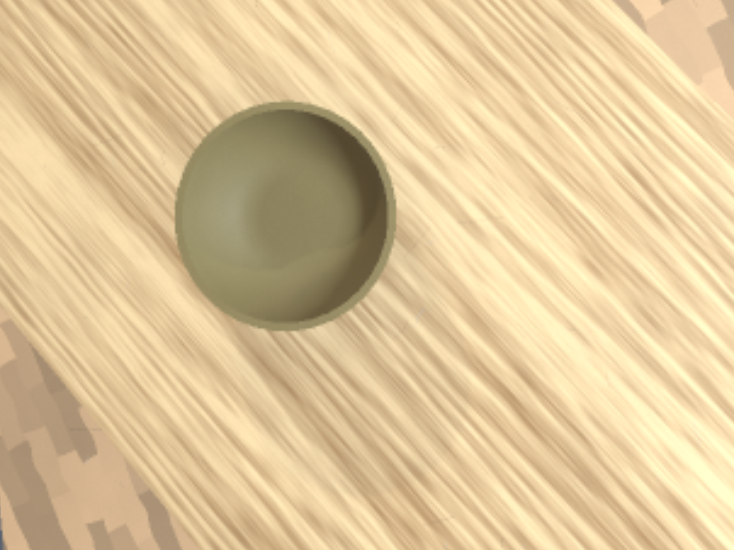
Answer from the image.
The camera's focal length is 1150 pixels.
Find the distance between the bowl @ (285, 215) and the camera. 17.0 in.
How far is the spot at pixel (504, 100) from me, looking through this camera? 16.5 in.
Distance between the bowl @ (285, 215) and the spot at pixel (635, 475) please 6.2 in.
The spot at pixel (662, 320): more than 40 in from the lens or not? No.
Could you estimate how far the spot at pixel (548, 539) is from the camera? 16.7 in.
